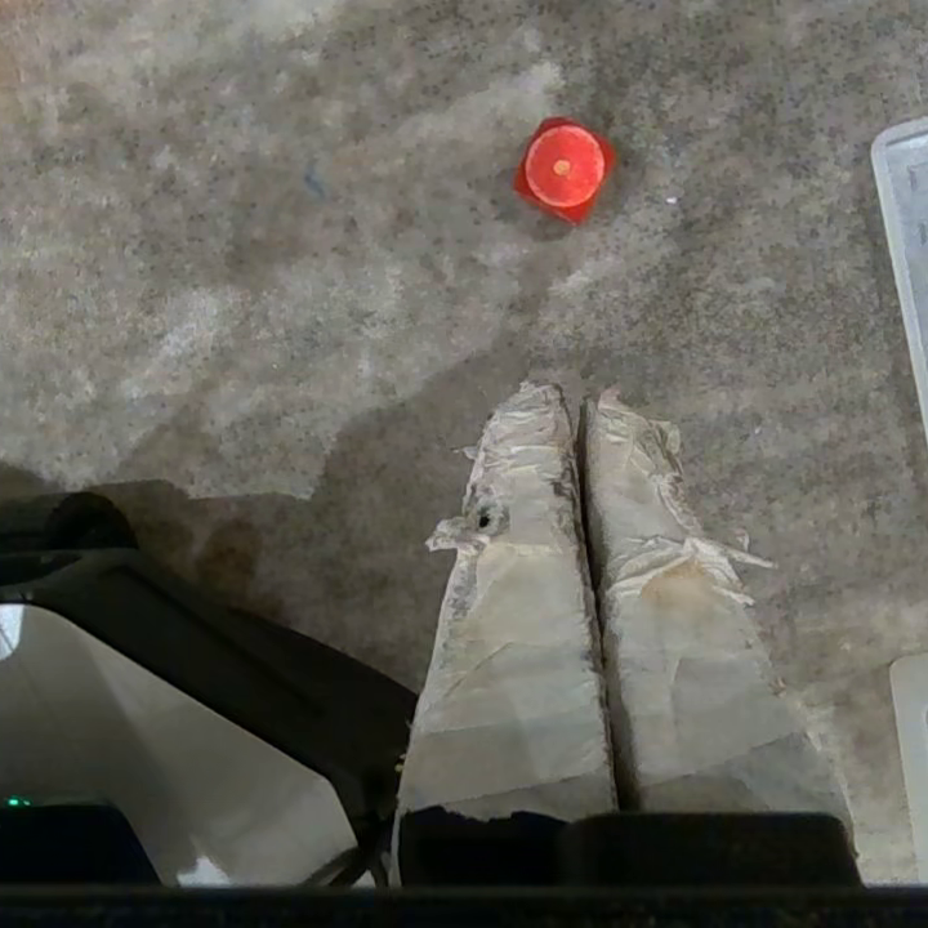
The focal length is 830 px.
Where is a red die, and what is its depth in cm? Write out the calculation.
Position in the image: (563, 169)
Opposite edges: (543, 208), (584, 127)
Apparent size = √((584 - 543)² + (208 - 127)²) = 91 px
Real size ≈ 5.2 cm
Distance = focal length · real size / apparent size = 830 · 5.2 / 91 = 47.4 cm
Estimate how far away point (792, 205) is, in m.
0.526
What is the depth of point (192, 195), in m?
0.550
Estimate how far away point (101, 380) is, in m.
0.581
